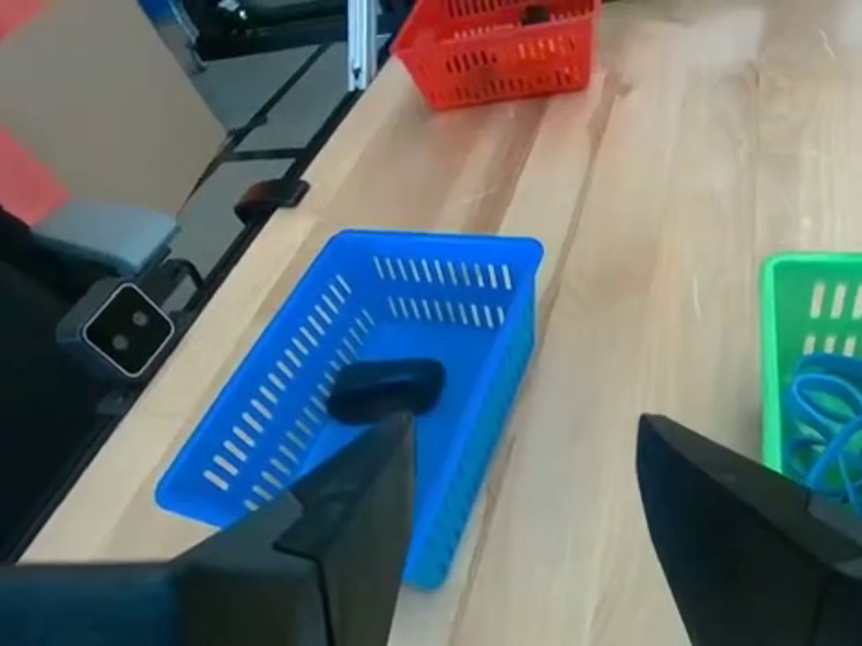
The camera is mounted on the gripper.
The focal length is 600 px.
If this photo were rotated 360 degrees, which side would the green basket @ column 807, row 295 be on, left or right? right
Should a rope on the green basket @ column 807, row 295 be pulled rightwards to centre it in the frame? no
Would the NumPy slice img[:, :img.shape[1] // 2] include the part of the blue basket @ column 280, row 435? yes
